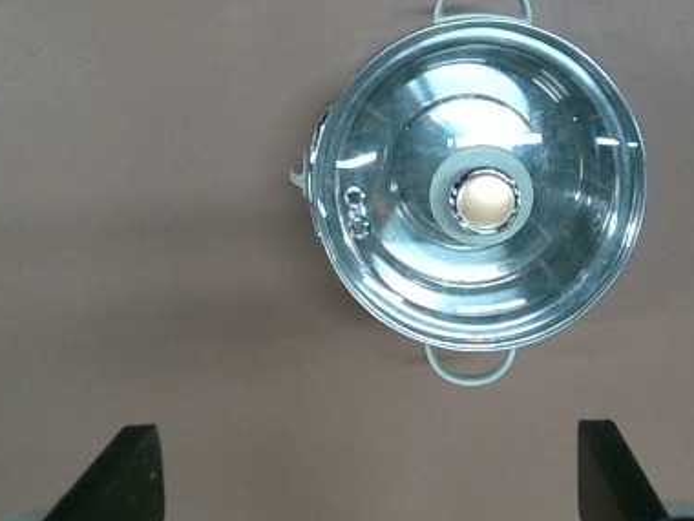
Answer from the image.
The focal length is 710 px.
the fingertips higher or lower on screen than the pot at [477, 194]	lower
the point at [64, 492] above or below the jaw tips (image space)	below
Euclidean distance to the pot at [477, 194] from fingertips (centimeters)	30.7
